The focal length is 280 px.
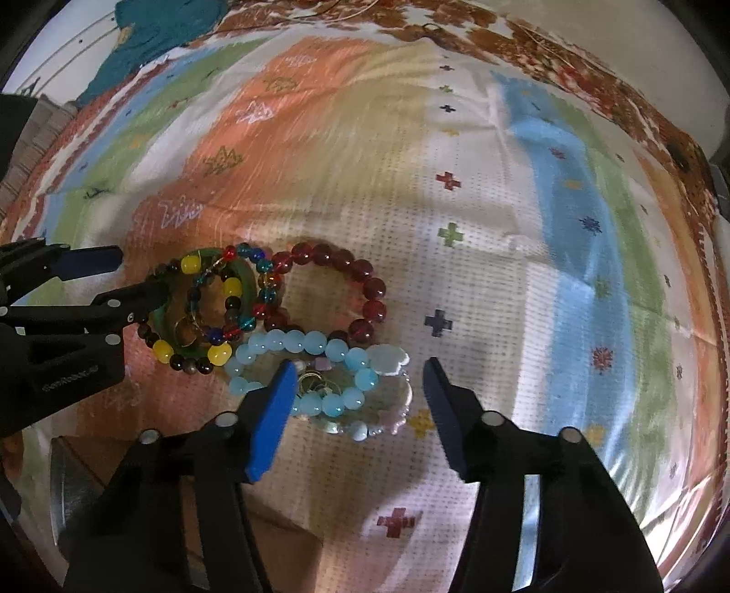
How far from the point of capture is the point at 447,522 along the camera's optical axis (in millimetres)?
113

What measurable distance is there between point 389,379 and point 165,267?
156 millimetres

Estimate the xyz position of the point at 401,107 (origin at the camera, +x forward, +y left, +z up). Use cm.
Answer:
(22.8, -3.6, 18.8)

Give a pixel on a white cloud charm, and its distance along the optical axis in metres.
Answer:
(388, 358), 0.145 metres

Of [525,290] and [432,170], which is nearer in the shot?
[525,290]

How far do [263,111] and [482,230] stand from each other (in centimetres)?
23.3

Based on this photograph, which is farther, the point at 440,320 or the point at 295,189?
the point at 295,189

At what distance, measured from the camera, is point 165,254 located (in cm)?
16.2

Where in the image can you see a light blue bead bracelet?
(292, 342)

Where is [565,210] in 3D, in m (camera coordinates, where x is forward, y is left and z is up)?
(0.195, -0.180, 0.079)

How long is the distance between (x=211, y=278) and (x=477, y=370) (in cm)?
17.0

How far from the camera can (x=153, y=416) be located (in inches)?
5.00

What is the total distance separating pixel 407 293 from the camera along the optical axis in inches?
6.34

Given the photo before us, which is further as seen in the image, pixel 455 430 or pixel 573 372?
pixel 573 372

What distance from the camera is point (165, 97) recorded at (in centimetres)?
24.2

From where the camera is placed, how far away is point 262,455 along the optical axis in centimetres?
6.9

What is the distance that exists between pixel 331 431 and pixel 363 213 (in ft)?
0.426

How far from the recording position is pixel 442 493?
0.394 ft

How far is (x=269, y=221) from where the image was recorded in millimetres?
169
